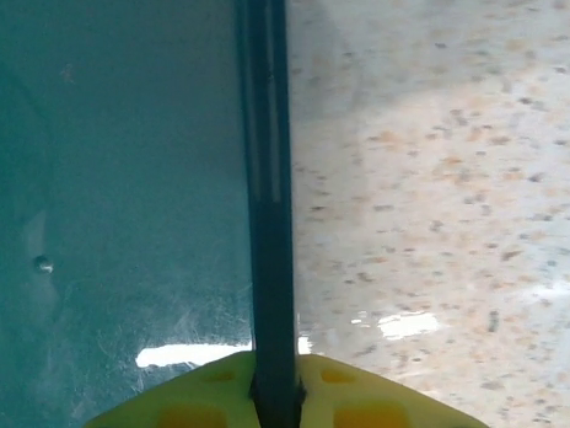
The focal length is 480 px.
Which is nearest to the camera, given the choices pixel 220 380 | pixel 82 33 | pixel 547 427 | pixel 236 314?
pixel 220 380

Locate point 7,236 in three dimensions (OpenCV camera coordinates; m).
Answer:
(-0.086, 0.007, 0.148)

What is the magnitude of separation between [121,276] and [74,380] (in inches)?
1.74

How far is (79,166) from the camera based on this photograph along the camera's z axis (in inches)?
5.51

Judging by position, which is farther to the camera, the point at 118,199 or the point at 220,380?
the point at 118,199

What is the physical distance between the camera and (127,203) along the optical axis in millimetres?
143

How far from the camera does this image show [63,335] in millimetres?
157

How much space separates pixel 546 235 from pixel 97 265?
14.2 cm

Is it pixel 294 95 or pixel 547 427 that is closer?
pixel 294 95

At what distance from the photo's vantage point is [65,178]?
0.141m

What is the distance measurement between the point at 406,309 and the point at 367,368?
25 mm

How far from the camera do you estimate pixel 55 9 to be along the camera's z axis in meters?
0.127

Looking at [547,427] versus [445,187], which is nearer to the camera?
[445,187]

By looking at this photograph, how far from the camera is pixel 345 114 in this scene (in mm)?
141

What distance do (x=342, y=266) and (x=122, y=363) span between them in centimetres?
8.0

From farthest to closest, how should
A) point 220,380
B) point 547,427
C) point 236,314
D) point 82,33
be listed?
point 547,427
point 236,314
point 82,33
point 220,380

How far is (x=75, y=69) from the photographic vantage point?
13.1 cm

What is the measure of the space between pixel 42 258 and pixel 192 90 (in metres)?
0.072

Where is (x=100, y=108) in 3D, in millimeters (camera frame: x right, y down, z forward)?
(-53, -30, 135)

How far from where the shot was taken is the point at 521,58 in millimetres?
137

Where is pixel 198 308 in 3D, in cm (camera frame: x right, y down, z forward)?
(-2.7, 3.0, 15.3)

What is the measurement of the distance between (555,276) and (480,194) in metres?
0.039

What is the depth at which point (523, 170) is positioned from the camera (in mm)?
147
